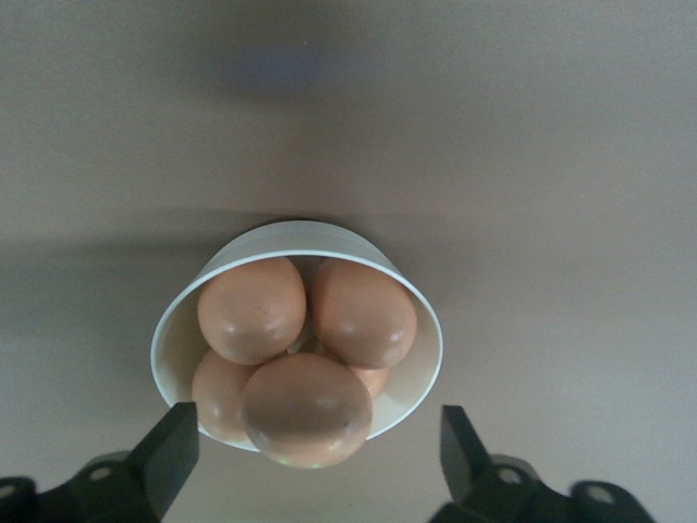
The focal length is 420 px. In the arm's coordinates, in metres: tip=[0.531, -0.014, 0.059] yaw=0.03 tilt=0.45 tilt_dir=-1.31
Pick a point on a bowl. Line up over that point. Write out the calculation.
Bowl: at (426, 349)
Going straight down, the gripper lands at: (323, 416)
Gap right in the image ≈ 0.048 m
Gap up in the image ≈ 0.006 m
Image right, in the arm's axes = (cos(yaw), sin(yaw)) = (cos(0.03), sin(0.03)) = (1.000, 0.030)
Image up, in the arm's axes = (-sin(yaw), cos(yaw)) = (-0.030, 1.000)
Move = gap right * image right + gap up * image up = 0.048 * (1.000, 0.030) + 0.006 * (-0.030, 1.000) = (0.048, 0.007) m
Target = tip + move = (0.531, -0.014) + (0.048, 0.007) = (0.579, -0.007) m
Length of the move = sqrt(0.048^2 + 0.007^2) = 0.049 m
Lined up to begin with (within 0.02 m)? 0.049 >= 0.02, so no
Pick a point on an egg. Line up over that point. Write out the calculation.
Egg: at (306, 408)
Going straight down, the gripper lands at: (323, 416)
Gap right in the image ≈ -0.006 m
Gap up in the image ≈ 0.016 m
Image right, in the arm's axes = (cos(yaw), sin(yaw)) = (cos(0.03), sin(0.03)) = (1.000, 0.030)
Image up, in the arm's axes = (-sin(yaw), cos(yaw)) = (-0.030, 1.000)
Move = gap right * image right + gap up * image up = -0.006 * (1.000, 0.030) + 0.016 * (-0.030, 1.000) = (-0.006, 0.016) m
Target = tip + move = (0.531, -0.014) + (-0.006, 0.016) = (0.525, 0.002) m
Length of the move = sqrt((-0.006)^2 + 0.016^2) = 0.017 m
Lined up to begin with (within 0.02 m)? 0.017 < 0.02, so yes
